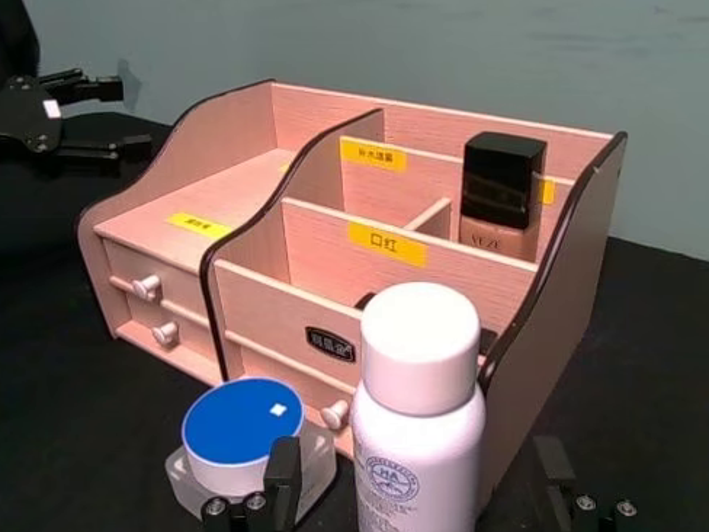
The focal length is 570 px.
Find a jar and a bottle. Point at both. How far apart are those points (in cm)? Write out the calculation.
Jar: pixel (241, 438), depth ≈ 24.5 cm
Bottle: pixel (416, 462), depth ≈ 17.0 cm
Difference across the image ≈ 7.3 cm
Depth difference = 24.5 - 17.0 = 7.5 cm
Straight-line distance = sqrt(difference across the image^2 + depth difference^2) = sqrt(7.3^2 + 7.5^2) = 10.5 cm
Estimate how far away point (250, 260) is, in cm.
33.0
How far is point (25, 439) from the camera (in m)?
0.315
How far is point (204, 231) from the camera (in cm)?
35.1
